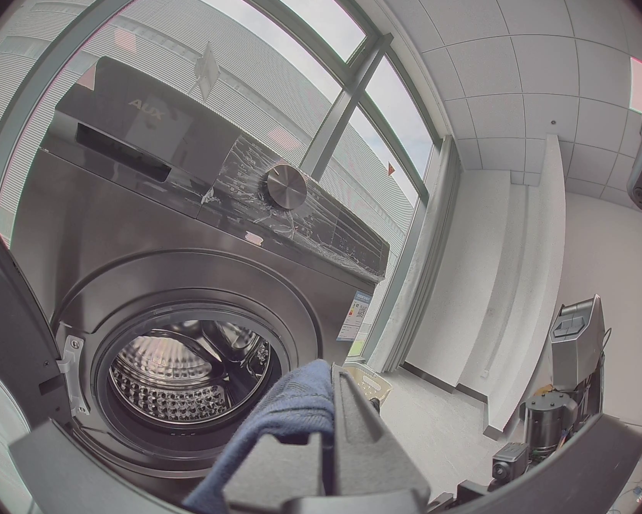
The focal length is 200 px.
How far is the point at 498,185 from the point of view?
1869 mm

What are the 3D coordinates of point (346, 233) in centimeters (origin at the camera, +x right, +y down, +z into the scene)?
(4.4, -4.1, 34.1)

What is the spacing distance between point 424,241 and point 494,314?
1.229 m

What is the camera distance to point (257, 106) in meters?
0.889

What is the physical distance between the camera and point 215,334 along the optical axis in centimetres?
50.2

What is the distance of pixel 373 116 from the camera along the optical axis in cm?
123.5

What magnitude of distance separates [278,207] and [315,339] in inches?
9.62

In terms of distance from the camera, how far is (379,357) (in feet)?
5.607

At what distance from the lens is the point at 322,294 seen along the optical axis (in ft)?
1.104

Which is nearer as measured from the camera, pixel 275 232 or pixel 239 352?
pixel 275 232

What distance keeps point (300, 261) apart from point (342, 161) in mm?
1115

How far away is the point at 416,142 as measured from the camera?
1.706 metres

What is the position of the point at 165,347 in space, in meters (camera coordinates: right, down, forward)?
(-0.415, 0.239, 0.420)

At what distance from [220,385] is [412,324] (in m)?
1.840

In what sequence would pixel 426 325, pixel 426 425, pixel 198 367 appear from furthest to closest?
pixel 426 325 → pixel 426 425 → pixel 198 367

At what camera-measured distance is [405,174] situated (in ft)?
5.562

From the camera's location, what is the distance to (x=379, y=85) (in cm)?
123.5

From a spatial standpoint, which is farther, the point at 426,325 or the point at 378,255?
the point at 426,325

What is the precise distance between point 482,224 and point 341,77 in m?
2.072

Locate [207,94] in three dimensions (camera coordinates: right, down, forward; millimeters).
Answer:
(-540, -777, 711)

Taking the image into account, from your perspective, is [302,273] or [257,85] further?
[257,85]

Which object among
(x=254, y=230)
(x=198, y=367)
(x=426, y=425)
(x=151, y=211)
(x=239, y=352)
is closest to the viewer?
(x=151, y=211)

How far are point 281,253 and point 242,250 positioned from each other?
5.5 cm
